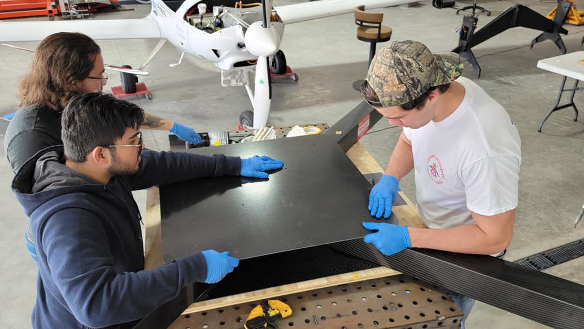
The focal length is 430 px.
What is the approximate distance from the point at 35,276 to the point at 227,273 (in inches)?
96.4

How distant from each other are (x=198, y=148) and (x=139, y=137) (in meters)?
0.60

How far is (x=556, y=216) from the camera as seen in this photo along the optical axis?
362 centimetres

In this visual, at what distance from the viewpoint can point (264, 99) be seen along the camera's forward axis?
467cm

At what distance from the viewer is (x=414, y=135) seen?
1.80 metres

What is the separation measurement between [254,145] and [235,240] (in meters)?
0.71

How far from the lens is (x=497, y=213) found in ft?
4.63

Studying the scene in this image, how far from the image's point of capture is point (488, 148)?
141cm

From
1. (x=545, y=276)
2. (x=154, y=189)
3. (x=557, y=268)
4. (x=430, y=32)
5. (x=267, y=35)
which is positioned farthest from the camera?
(x=430, y=32)

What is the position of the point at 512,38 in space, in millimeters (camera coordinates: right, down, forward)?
(4420, -2525, 8479)

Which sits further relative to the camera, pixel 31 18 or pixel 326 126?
pixel 31 18

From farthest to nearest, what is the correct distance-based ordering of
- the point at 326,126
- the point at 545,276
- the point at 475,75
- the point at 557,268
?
the point at 475,75
the point at 557,268
the point at 326,126
the point at 545,276

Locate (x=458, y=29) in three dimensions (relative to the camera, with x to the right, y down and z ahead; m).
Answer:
(3.28, -2.66, 8.31)

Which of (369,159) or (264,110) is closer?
(369,159)

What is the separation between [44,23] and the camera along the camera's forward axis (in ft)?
18.5

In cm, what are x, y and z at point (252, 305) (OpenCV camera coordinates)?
(-13, 48, 148)

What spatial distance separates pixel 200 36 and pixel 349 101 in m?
2.19

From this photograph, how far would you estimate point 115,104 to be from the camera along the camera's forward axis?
4.59ft

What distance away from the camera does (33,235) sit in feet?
4.14

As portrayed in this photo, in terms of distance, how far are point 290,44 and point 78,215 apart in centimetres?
763

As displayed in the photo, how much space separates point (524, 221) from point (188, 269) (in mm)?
3204

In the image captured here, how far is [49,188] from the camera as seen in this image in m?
1.29
